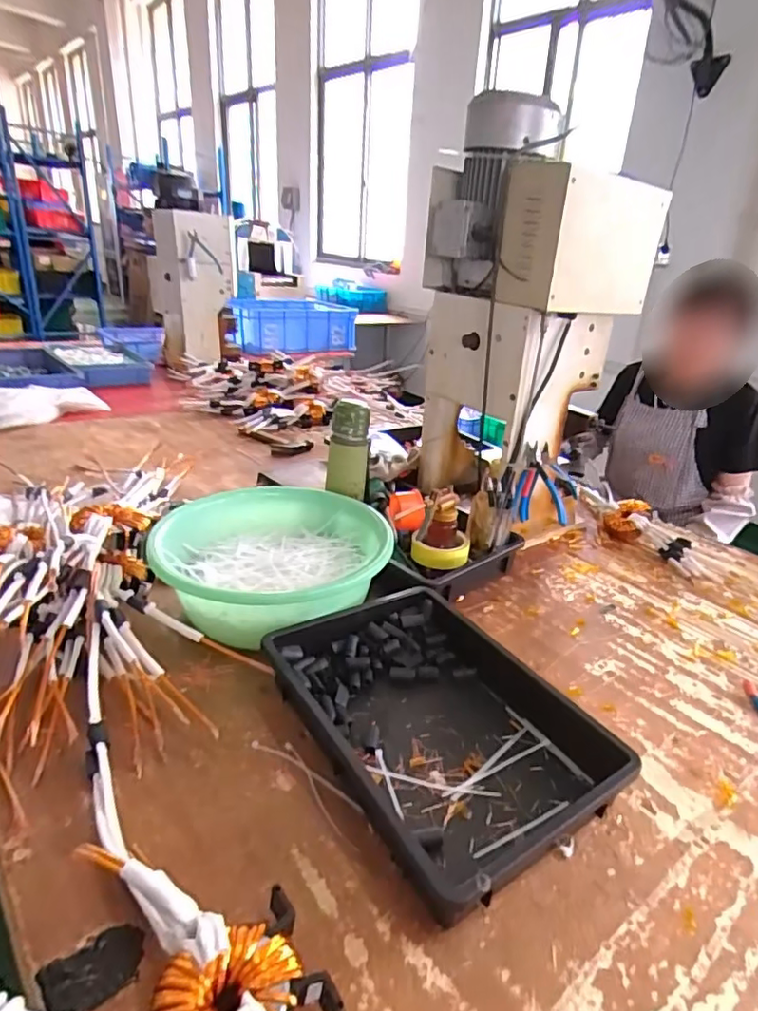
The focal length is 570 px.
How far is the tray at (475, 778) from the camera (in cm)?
63.4
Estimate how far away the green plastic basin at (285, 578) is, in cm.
81.2
